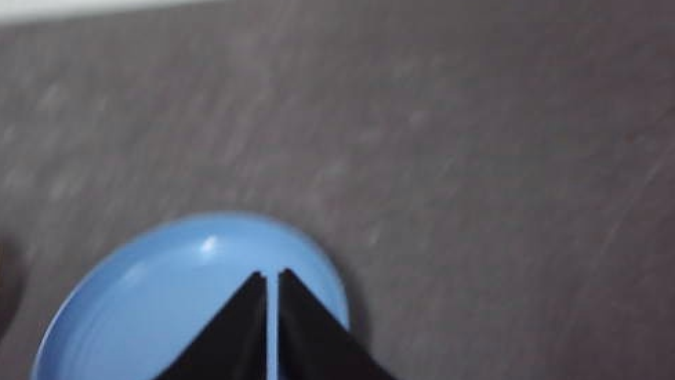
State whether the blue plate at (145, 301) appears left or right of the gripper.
left
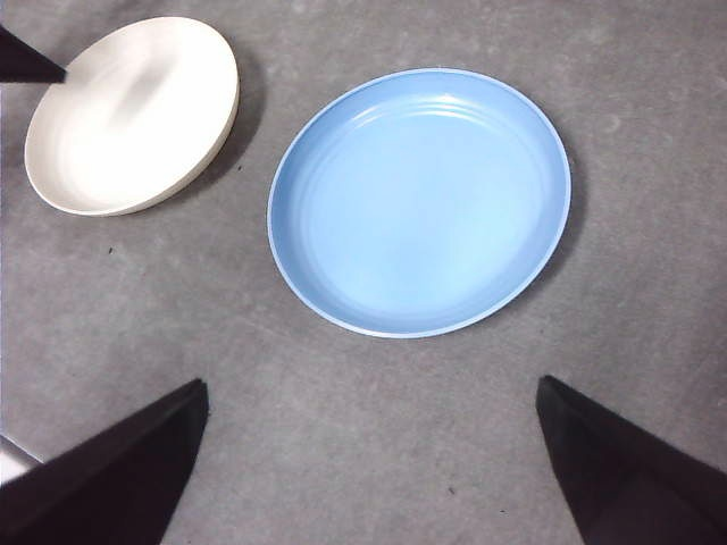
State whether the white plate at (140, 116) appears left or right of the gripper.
left
